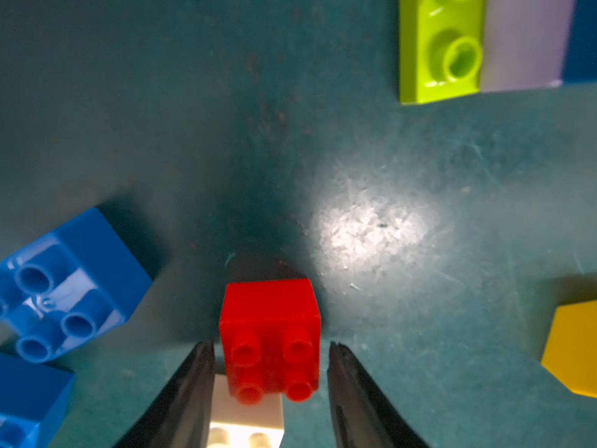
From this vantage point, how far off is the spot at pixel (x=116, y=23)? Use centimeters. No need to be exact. about 6cm
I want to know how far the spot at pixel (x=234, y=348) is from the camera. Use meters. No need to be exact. about 0.07m
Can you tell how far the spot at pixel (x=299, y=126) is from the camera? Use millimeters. about 71mm
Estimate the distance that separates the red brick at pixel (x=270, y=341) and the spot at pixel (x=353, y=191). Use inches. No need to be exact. about 2in
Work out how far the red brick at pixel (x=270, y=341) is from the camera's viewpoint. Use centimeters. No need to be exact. about 8cm
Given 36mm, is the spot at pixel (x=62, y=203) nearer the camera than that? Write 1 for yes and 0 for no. 0
